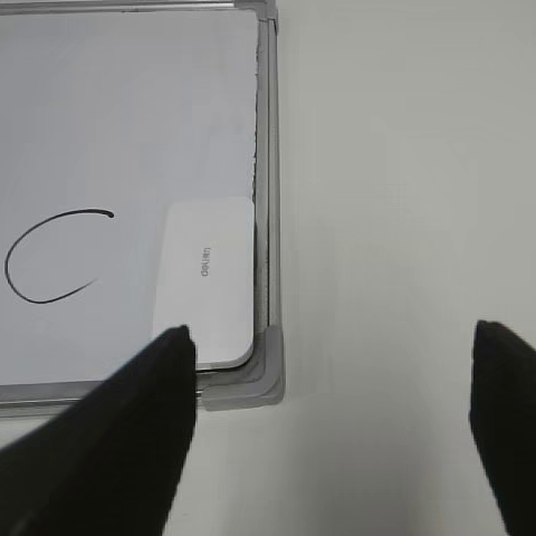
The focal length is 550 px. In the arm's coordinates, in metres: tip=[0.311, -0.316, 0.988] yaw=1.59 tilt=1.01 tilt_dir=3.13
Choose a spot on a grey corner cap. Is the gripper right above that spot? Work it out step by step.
Grey corner cap: pixel (254, 384)
Spot straight below the gripper: (312, 513)
Offset right in the image: about -0.036 m
Offset up in the image: about 0.070 m
Image right, in the arm's axes = (cos(yaw), sin(yaw)) = (cos(1.59), sin(1.59)) = (-0.019, 1.000)
Image up, in the arm's axes = (-sin(yaw), cos(yaw)) = (-1.000, -0.019)
Move = offset right * image right + offset up * image up = -0.036 * (-0.019, 1.000) + 0.070 * (-1.000, -0.019) = (-0.069, -0.037) m
Target = tip + move = (0.311, -0.316) + (-0.069, -0.037) = (0.242, -0.353) m
Distance to move = sqrt((-0.069)^2 + (-0.037)^2) = 0.078 m
Lined up (within 0.02 m)? 0.078 >= 0.02, so no
